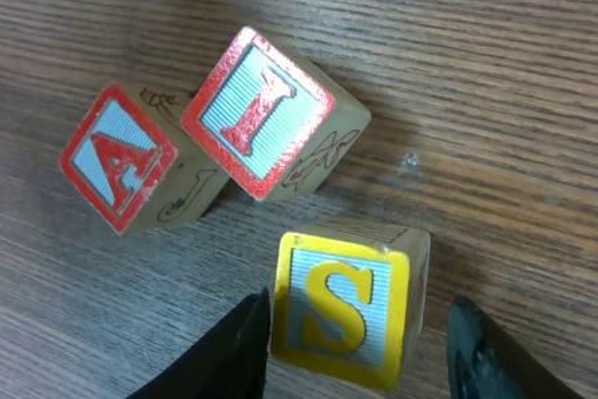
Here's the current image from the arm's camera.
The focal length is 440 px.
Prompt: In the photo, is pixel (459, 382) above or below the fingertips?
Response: below

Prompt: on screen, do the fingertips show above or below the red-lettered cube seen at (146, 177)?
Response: below

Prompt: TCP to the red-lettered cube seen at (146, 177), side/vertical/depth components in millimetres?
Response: left: 53 millimetres / up: 22 millimetres / forward: 23 millimetres

